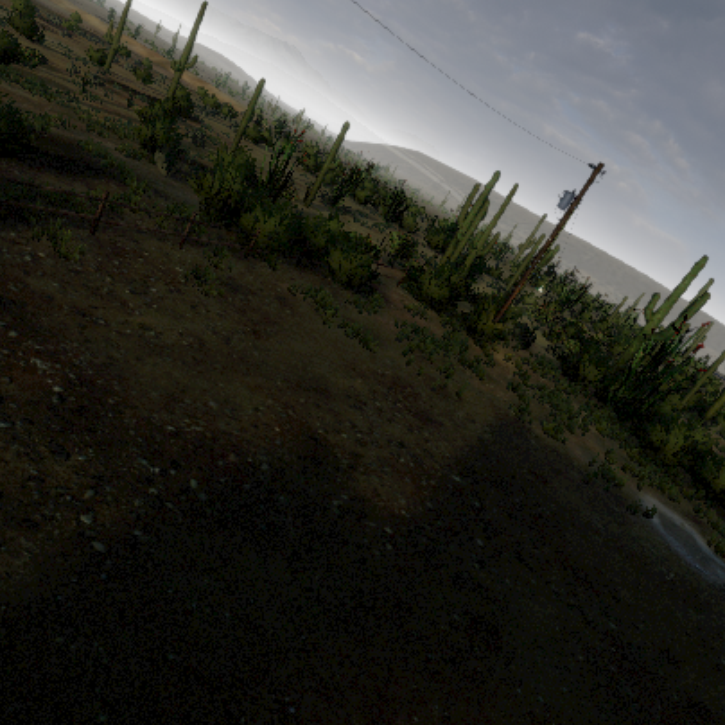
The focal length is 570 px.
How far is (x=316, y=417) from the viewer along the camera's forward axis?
9.94m

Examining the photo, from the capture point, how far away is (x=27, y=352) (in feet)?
23.5

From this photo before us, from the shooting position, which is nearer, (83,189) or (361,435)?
(361,435)

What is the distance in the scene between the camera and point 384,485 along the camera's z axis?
29.5 feet

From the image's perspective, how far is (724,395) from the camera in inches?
1598

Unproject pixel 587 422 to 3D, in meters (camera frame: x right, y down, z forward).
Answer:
(8.26, 2.22, 21.47)

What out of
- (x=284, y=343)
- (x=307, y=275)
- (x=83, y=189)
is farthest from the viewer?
(x=307, y=275)

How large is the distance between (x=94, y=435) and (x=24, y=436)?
0.78 metres

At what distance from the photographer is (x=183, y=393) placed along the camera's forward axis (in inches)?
327

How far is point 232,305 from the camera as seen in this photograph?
42.0 feet

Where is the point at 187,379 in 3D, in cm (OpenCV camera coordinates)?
(-271, 26, 876)

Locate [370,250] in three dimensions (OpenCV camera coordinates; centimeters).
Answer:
(35, -527, 2714)

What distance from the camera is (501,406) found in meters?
17.9

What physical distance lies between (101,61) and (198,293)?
176 ft

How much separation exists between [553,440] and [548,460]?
2.31 meters

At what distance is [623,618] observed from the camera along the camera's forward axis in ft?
31.5

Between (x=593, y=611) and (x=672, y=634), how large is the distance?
207 centimetres

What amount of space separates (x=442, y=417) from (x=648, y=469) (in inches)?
371

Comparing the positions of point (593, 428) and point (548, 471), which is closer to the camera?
point (548, 471)

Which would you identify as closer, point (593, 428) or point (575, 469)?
point (575, 469)

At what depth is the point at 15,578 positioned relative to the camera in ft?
14.1

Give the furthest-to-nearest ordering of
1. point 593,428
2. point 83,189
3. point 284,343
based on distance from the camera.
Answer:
point 593,428
point 83,189
point 284,343

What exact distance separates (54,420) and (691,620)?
38.1 feet
